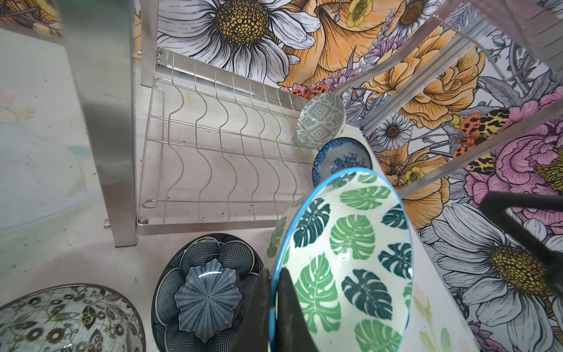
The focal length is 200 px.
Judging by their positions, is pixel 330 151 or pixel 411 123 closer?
pixel 330 151

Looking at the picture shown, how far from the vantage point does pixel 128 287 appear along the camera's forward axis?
0.697 ft

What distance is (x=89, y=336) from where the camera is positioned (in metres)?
0.175

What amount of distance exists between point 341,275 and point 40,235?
297 millimetres

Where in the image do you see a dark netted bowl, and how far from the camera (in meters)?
(207, 292), 0.232 meters

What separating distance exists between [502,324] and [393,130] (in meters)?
0.545

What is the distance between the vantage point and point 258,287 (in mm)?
80

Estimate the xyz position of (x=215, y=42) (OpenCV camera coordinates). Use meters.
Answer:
(-0.121, -0.247, 0.411)

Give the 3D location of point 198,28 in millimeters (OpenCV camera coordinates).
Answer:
(-146, -257, 383)

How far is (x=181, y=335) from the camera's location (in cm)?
19.4

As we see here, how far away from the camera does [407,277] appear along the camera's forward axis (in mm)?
143

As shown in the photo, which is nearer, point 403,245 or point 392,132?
point 403,245

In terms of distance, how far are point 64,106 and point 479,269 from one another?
911 mm

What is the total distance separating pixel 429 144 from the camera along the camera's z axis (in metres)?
0.614

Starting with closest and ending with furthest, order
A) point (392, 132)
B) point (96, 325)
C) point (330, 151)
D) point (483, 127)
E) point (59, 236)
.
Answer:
point (96, 325)
point (59, 236)
point (330, 151)
point (483, 127)
point (392, 132)

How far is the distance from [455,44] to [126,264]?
85.6cm

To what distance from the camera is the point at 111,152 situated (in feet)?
0.374

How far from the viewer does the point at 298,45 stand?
0.460m
